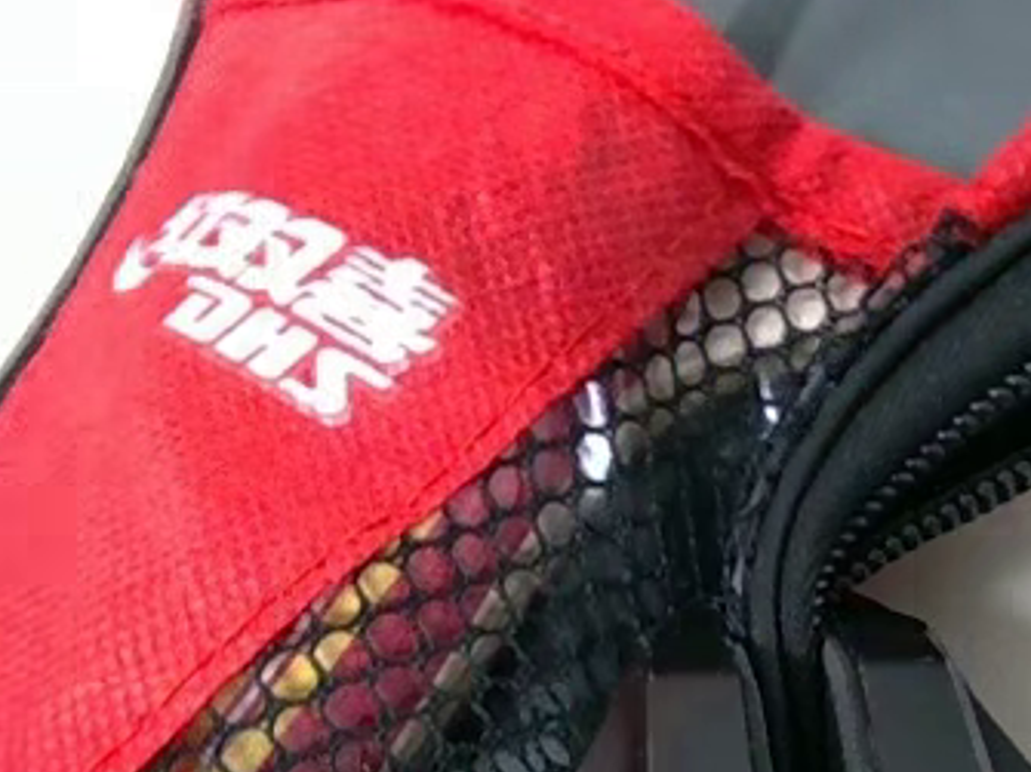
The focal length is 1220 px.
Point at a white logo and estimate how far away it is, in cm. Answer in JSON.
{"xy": [364, 306], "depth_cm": 9.9}
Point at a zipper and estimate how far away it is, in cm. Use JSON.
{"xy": [875, 536], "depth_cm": 8.8}
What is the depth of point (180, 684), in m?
0.091
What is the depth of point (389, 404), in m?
0.096
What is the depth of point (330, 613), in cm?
9.2
